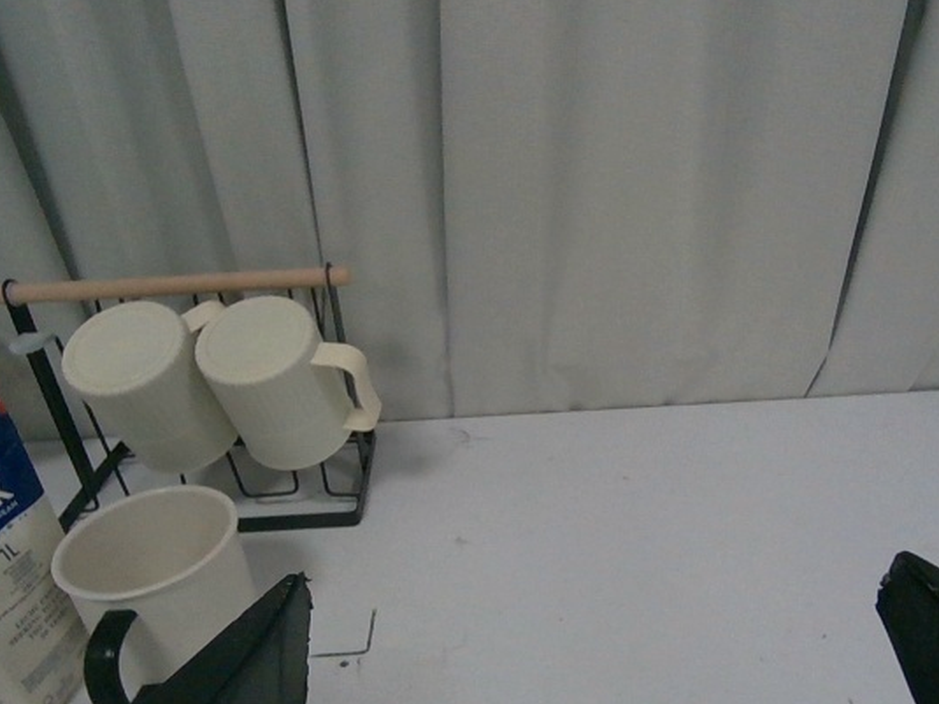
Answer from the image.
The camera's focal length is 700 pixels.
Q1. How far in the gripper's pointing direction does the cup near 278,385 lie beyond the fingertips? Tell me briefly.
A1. Still 299 millimeters.

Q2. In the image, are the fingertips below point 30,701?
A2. No.

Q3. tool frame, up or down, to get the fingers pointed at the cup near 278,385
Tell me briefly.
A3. Move the gripper down.

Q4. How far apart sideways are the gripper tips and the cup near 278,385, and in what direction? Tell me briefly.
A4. 150 millimeters to the left.

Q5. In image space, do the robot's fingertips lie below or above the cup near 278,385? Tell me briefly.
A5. The robot's fingertips appear below the cup near 278,385 in the photo.

